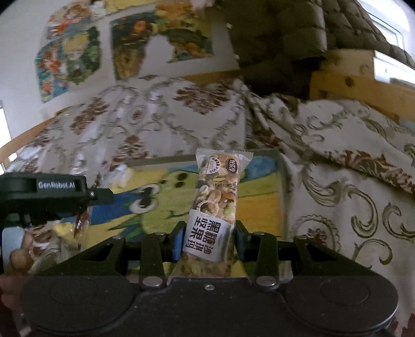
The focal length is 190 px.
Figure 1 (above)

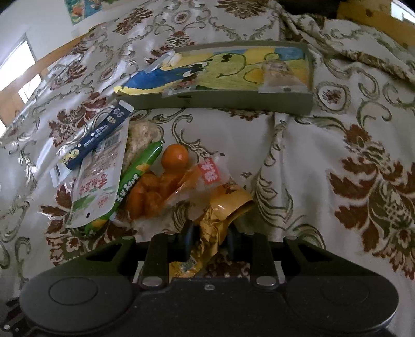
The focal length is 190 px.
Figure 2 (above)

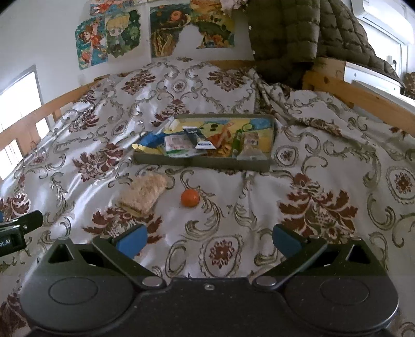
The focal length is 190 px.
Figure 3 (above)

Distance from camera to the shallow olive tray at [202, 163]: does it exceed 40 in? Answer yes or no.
No
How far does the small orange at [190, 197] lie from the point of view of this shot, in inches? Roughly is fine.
14 in
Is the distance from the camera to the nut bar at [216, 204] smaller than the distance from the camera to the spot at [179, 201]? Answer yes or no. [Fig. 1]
Yes
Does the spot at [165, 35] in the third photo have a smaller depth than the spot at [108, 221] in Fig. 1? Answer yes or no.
No
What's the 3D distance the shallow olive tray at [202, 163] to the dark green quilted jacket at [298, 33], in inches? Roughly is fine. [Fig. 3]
26 in
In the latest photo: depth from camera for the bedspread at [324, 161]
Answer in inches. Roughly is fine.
15 in
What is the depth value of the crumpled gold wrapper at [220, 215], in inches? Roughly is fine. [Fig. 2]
5 in
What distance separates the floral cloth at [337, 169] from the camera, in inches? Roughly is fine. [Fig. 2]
7 in
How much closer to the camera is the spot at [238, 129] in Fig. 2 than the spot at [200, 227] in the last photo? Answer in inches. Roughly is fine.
3 in
